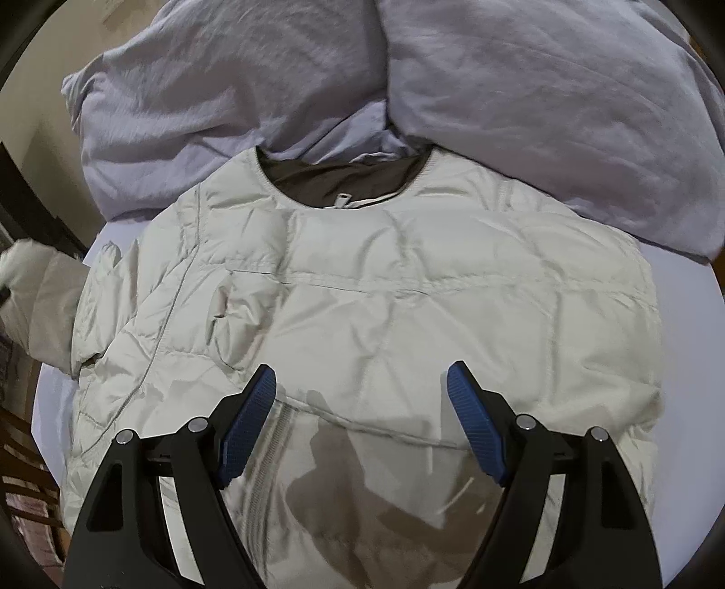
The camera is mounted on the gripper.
quick check: the spot at pixel 514,158 or the spot at pixel 387,450 closer to cam?
A) the spot at pixel 514,158 B) the spot at pixel 387,450
B)

Tell me how far into the scene the spot at pixel 259,66 sits, measured from the camera.
A) 40.8 centimetres B) 21.3 centimetres C) 11.1 centimetres
B)

Let me check the distance from the spot at pixel 387,450 to the spot at pixel 514,158.
A) 8.5 centimetres B) 27.6 centimetres C) 49.5 centimetres D) 15.4 centimetres
B)

